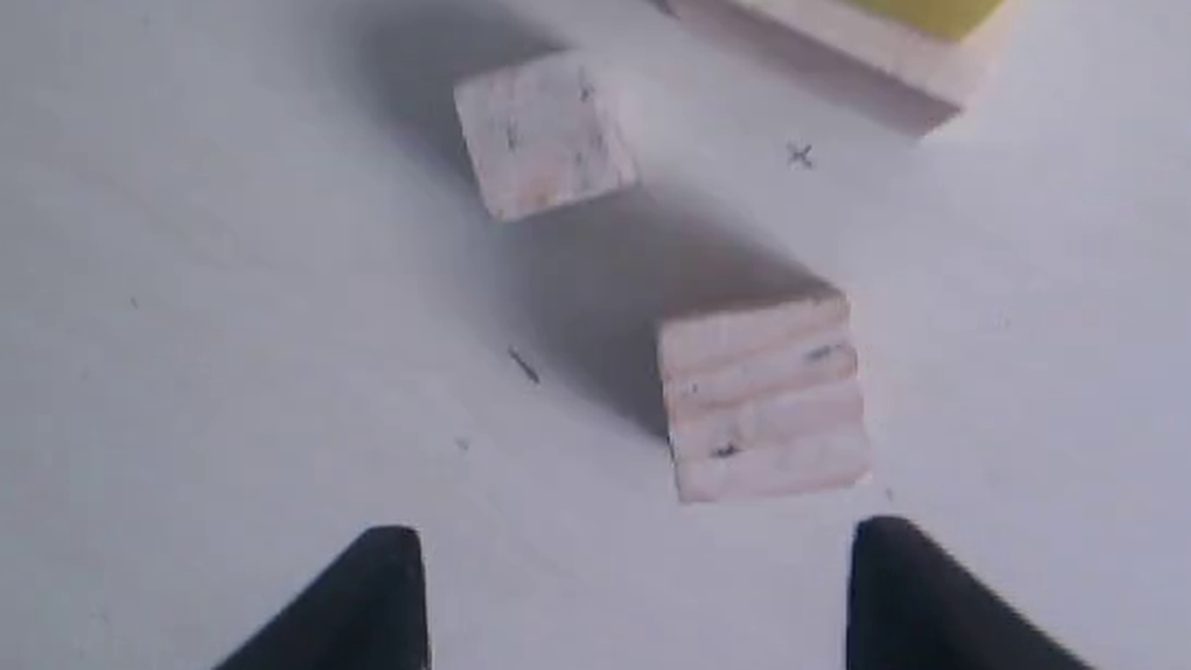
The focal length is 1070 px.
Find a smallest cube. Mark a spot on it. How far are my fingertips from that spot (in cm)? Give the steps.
Where the fingertips would meet: pixel (638, 606), depth ≈ 12.0 cm
Smallest cube: pixel (544, 136), depth ≈ 28.5 cm
Forward = object depth - fingertip depth = 28.5 - 12.0 = 16.5 cm
Right of the fingertips ≈ -2.3 cm
Down from the fingertips ≈ -7.8 cm
Total distance = √(forward² + right² + down²) = √(16.5² + (-2.3)² + (-7.8)²) = 18.4 cm
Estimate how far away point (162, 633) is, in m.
0.36
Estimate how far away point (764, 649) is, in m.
0.33
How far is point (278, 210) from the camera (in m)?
0.34
